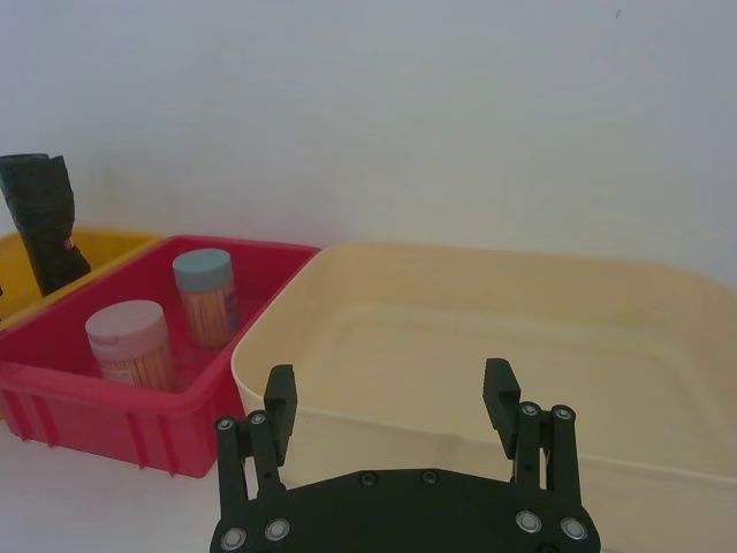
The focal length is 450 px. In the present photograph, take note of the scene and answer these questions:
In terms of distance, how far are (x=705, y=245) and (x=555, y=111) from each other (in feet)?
0.583

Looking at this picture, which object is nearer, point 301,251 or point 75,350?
point 75,350

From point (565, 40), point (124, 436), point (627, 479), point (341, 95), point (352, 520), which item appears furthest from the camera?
point (341, 95)

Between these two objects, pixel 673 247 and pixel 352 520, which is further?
pixel 673 247

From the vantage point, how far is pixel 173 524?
10.46 inches

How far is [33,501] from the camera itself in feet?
0.911

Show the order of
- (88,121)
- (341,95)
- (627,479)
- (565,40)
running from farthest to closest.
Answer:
(88,121)
(341,95)
(565,40)
(627,479)

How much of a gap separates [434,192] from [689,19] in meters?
0.227

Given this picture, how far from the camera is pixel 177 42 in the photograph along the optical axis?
1.420 ft

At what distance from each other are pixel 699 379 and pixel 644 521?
20.8 centimetres

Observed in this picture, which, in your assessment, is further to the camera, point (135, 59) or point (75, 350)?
point (135, 59)

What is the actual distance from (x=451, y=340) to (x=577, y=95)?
234mm

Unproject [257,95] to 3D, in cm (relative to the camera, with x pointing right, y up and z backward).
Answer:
(-11.0, 17.7, -43.8)

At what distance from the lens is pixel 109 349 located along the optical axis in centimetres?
29.5

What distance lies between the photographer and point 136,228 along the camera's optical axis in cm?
55.0

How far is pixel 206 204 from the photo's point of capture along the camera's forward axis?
51.5 cm

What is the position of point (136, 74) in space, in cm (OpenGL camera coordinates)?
(-24.0, 20.8, -46.1)

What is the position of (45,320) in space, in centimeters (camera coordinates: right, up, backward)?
(-25.1, -3.4, -34.6)

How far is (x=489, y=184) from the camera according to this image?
0.419m

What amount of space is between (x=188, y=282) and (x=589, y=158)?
358mm

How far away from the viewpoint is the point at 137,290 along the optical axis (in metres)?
0.437

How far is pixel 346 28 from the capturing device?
386 millimetres

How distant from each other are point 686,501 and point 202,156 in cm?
49.1
